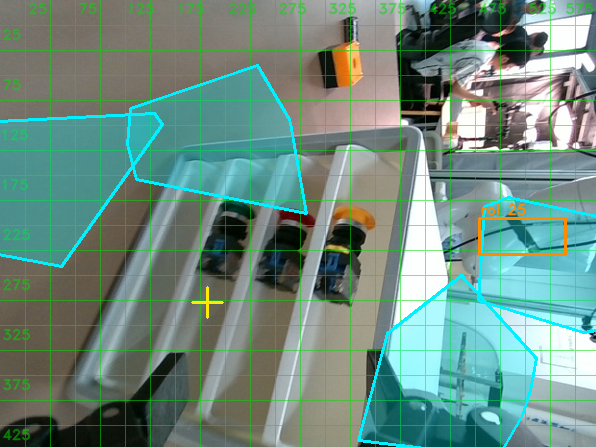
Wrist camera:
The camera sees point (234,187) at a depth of 394 millimetres.
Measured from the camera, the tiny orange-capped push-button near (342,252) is 296 millimetres away.
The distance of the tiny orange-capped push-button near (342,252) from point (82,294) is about 254 millimetres.
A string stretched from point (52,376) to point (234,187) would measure 246 millimetres.
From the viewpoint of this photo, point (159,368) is 138 millimetres away.
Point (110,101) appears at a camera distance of 356 millimetres.
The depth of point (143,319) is 374 millimetres.
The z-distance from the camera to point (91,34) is 335 millimetres.
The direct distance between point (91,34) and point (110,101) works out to 60 millimetres.
